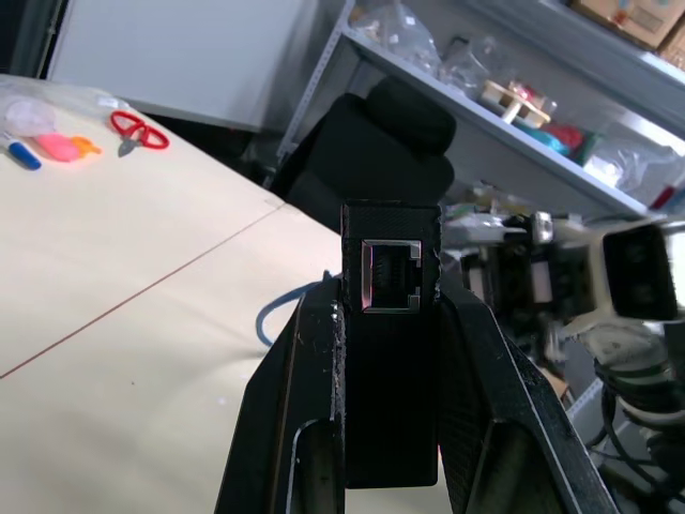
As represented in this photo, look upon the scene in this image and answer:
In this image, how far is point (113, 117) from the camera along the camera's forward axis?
634 millimetres

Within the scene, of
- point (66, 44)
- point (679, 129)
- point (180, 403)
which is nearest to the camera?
point (180, 403)

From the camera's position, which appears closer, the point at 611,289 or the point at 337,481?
the point at 337,481

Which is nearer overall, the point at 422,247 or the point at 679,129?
the point at 422,247

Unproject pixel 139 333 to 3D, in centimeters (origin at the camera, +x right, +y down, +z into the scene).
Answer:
(-14.2, 5.3, 29.6)

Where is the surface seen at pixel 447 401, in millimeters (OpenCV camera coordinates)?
(19, 26, 77)

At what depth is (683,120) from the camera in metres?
1.110

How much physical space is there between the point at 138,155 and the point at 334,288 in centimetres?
57.7

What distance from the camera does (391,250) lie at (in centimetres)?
8.6

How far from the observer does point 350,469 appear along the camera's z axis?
0.085 m

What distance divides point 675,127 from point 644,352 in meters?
1.210

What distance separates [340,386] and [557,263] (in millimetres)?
183

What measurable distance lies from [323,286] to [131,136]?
0.636 meters

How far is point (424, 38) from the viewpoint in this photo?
45.69 inches

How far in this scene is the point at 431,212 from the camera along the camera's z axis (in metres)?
0.087

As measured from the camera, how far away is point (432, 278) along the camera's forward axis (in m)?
0.085

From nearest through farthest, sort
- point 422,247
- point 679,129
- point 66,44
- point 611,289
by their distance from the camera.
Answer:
point 422,247
point 611,289
point 66,44
point 679,129

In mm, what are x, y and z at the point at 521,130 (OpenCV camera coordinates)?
(493, -354, 1152)

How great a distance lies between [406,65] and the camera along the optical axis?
113.5 cm

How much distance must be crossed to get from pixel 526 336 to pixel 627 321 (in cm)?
4.7

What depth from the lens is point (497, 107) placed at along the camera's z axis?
114.3cm

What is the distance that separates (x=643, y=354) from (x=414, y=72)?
1.020 m

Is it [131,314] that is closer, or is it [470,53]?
[131,314]
